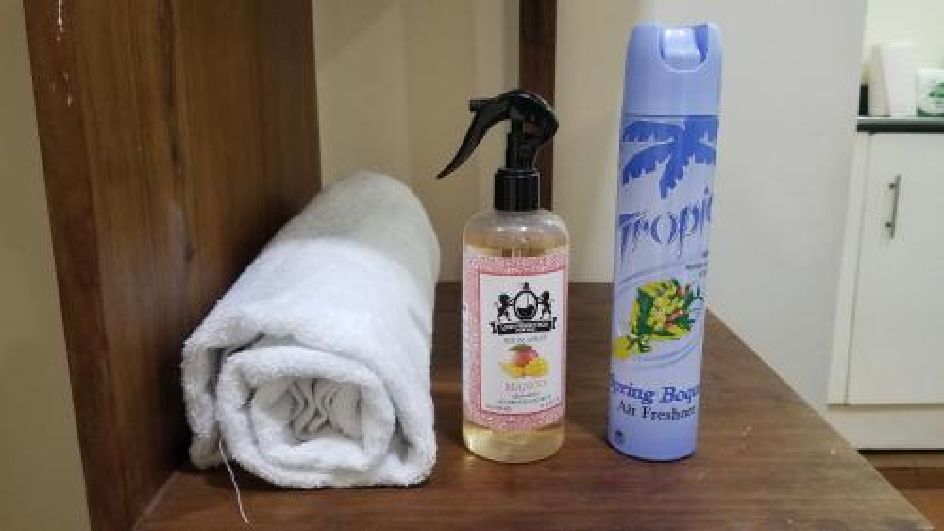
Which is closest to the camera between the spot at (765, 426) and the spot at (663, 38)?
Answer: The spot at (663, 38).
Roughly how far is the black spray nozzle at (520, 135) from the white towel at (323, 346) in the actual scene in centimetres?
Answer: 16.1 cm.
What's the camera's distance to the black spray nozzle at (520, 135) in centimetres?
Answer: 63.5 cm.
